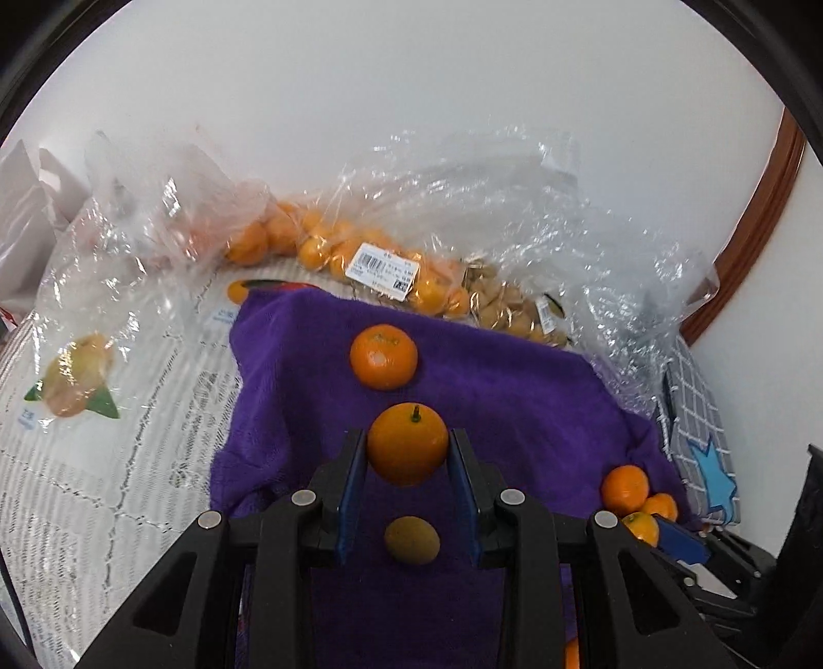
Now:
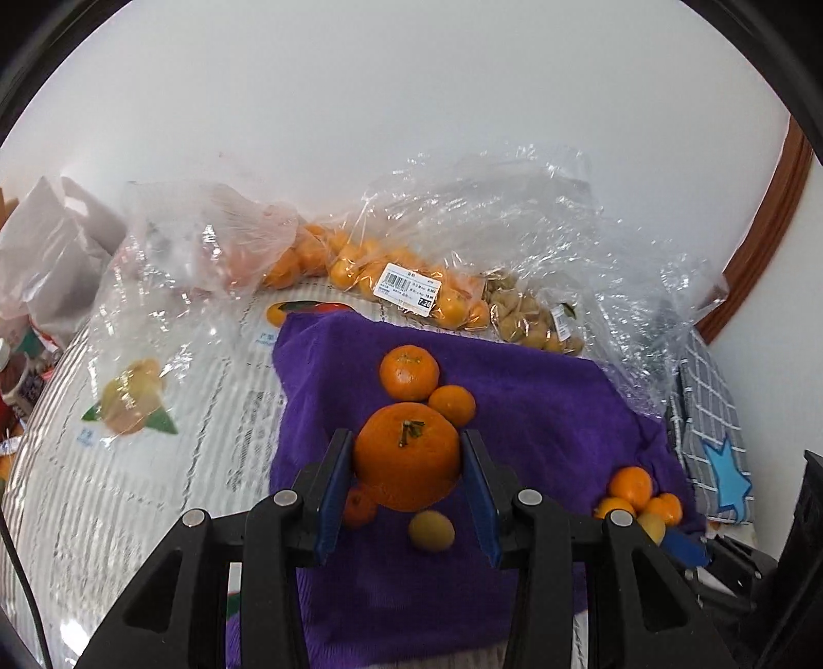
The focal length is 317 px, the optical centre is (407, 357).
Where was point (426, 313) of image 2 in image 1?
[401, 296]
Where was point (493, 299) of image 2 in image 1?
[473, 287]
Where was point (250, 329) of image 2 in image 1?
[208, 305]
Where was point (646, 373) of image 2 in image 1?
[634, 370]
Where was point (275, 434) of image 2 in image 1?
[227, 422]
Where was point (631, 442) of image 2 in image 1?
[621, 441]
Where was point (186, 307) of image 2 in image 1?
[140, 276]
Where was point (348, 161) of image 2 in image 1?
[328, 138]
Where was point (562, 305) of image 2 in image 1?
[546, 296]
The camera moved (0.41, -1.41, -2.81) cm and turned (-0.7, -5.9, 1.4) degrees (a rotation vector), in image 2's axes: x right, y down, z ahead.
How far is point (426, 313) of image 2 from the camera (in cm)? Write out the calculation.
Same point in image 1: (401, 296)
Lens distortion: small
With the camera's turn undone = (401, 296) rotated by (0.7, 5.9, -1.4) degrees = (432, 292)
Parallax in y = 292 − 313 = -21 px
Pixels from centre = 292 − 357 = -65 px
Depth = (focal length × move down − pixels from centre × move ahead) ÷ parallax = (317 × (-1.41) − (-65) × (-2.81)) ÷ (-21) = (-446.97 − 182.65) ÷ (-21) = -629.62 ÷ (-21) = 30.0 cm
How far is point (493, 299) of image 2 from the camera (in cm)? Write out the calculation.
Same point in image 1: (473, 287)
Lens distortion: small
With the camera's turn undone = (473, 287) rotated by (0.7, 5.9, -1.4) degrees = (506, 279)
Parallax in y = 279 − 299 = -20 px
Pixels from centre = 279 − 357 = -78 px
Depth = (focal length × move down − pixels from centre × move ahead) ÷ parallax = (317 × (-1.41) − (-78) × (-2.81)) ÷ (-20) = (-446.97 − 219.18) ÷ (-20) = -666.15 ÷ (-20) = 33.3 cm
